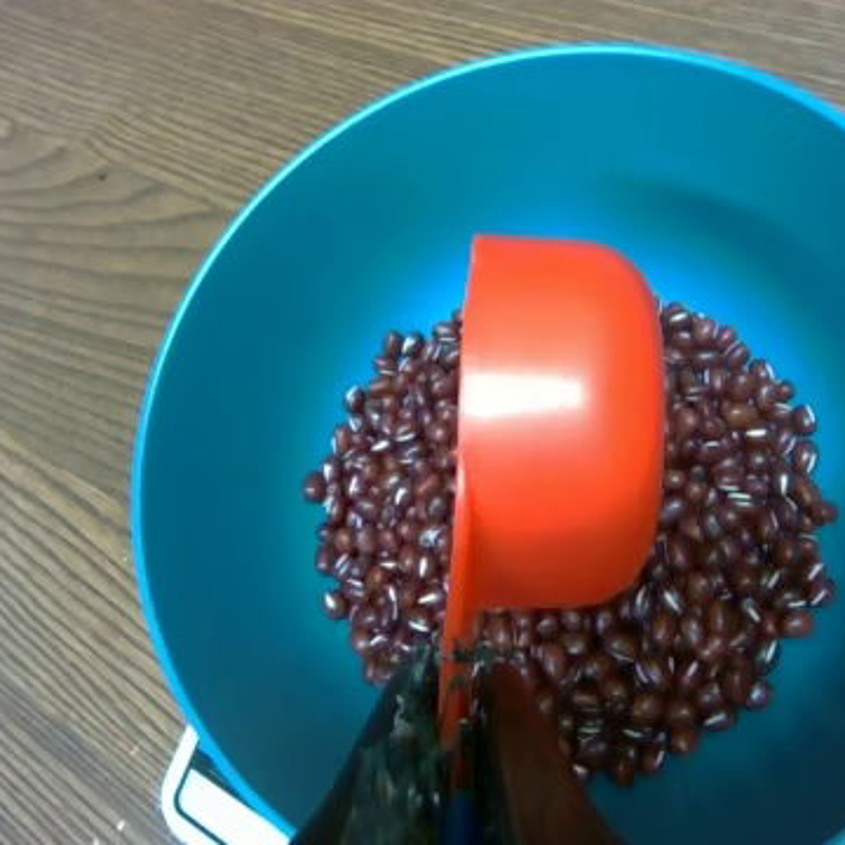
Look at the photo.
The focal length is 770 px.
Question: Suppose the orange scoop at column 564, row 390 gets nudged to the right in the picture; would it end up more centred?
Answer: No

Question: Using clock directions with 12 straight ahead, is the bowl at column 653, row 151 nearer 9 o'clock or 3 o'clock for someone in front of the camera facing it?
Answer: 9 o'clock

